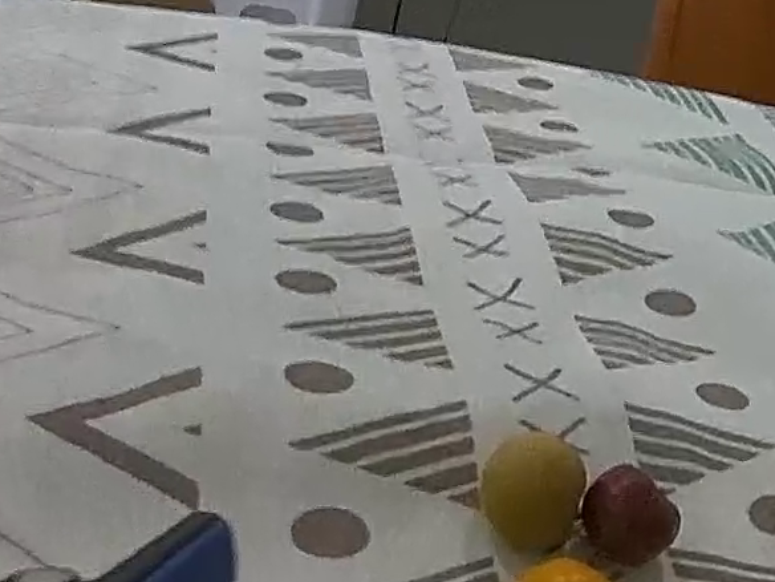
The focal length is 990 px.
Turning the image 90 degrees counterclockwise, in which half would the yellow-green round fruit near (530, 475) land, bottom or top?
Top.
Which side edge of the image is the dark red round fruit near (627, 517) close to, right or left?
Right.
